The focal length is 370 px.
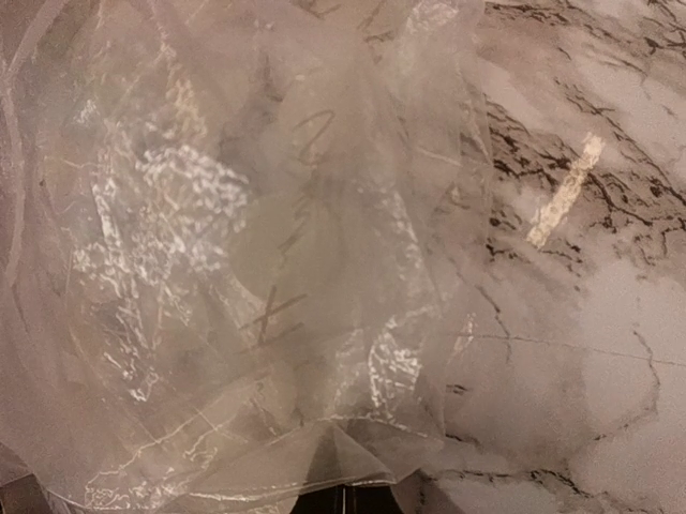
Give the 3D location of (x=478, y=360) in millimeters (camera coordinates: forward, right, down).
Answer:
(84, 36, 26)

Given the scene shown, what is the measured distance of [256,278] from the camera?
9.9 cm

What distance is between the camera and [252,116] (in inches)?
4.24

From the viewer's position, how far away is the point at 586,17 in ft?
0.242

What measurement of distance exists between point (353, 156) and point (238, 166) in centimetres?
3.5

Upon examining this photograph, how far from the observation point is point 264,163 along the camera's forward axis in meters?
0.104

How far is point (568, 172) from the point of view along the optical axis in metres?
0.077

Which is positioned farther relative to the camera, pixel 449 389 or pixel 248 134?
pixel 248 134

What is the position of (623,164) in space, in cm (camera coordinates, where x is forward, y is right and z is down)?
(7.0, 7.2, -2.2)

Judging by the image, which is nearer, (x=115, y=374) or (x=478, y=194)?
(x=478, y=194)

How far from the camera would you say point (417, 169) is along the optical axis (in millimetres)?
92

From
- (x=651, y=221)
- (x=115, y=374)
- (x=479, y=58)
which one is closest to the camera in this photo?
(x=651, y=221)

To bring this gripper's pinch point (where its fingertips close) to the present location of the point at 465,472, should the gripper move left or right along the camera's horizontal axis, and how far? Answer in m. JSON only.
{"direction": "right", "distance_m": 0.034}

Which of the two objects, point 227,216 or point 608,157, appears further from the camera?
point 227,216

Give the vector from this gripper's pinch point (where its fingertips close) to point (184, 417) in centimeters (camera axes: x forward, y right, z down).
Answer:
(0.9, -4.8, 0.0)

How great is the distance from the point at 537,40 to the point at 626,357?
8.7 centimetres

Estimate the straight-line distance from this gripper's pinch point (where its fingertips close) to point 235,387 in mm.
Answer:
33

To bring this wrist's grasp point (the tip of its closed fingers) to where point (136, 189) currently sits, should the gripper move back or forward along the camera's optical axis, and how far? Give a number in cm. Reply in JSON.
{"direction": "forward", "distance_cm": 2.4}

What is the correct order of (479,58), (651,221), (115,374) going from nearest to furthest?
(651,221) < (479,58) < (115,374)

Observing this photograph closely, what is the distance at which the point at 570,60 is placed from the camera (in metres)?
0.077

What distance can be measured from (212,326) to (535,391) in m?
0.089

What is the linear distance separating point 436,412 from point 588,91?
0.093 metres

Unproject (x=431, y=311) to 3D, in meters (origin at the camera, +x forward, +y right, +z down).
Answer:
(0.087, 0.024, 0.014)

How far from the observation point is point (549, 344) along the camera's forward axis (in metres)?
0.076

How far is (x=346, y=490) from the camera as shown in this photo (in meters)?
0.066

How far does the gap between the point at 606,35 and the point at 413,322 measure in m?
0.098

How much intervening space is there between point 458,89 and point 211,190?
77mm
